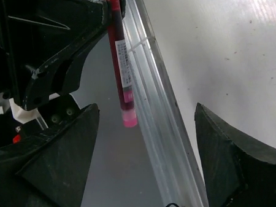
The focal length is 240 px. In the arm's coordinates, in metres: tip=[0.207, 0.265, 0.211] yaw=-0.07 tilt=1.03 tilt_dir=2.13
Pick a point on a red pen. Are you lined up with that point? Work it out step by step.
Red pen: at (117, 50)
Spot straight below the gripper: (268, 81)
Offset right in the image ≈ -0.009 m
Offset up in the image ≈ 0.036 m
Image right, in the arm's axes = (cos(yaw), sin(yaw)) = (cos(-0.07), sin(-0.07)) = (0.998, -0.070)
Image up, in the arm's axes = (-sin(yaw), cos(yaw)) = (0.070, 0.998)
Move = offset right × image right + offset up × image up = -0.009 × (0.998, -0.070) + 0.036 × (0.070, 0.998) = (-0.006, 0.037) m
Goal = tip + move = (0.207, 0.265) + (-0.006, 0.037) = (0.201, 0.302) m
Distance to move = √((-0.006)² + 0.037²) = 0.037 m
Lined up (within 0.02 m)? 0.037 ≥ 0.02, so no
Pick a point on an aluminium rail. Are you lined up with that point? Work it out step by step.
Aluminium rail: at (150, 87)
Spot straight below the gripper: (268, 81)
Offset right in the image ≈ -0.202 m
Offset up in the image ≈ -0.025 m
Image right, in the arm's axes = (cos(yaw), sin(yaw)) = (cos(-0.07), sin(-0.07)) = (0.998, -0.070)
Image up, in the arm's axes = (-sin(yaw), cos(yaw)) = (0.070, 0.998)
Move = offset right × image right + offset up × image up = -0.202 × (0.998, -0.070) + (-0.025) × (0.070, 0.998) = (-0.203, -0.011) m
Goal = tip + move = (0.207, 0.265) + (-0.203, -0.011) = (0.004, 0.254) m
Distance to move = √((-0.203)² + (-0.011)²) = 0.203 m
Lined up (within 0.02 m)? 0.203 ≥ 0.02, so no
